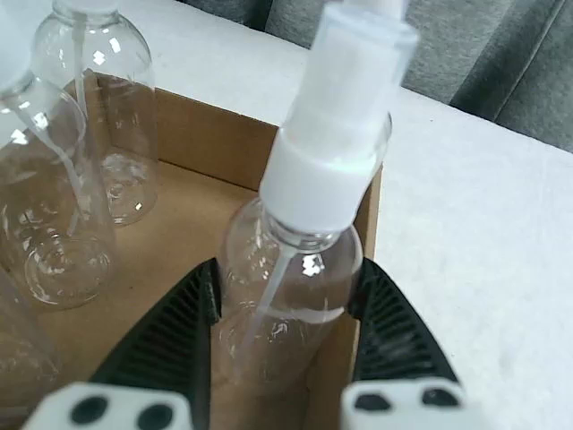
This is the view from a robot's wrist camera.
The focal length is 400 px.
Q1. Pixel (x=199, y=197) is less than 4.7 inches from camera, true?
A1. No.

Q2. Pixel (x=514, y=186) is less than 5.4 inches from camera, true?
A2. No.

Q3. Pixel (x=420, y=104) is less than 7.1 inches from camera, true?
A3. No.

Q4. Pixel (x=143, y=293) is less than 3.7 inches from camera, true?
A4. No.

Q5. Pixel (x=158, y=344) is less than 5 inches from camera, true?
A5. Yes.

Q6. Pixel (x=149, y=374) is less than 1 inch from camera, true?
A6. No.

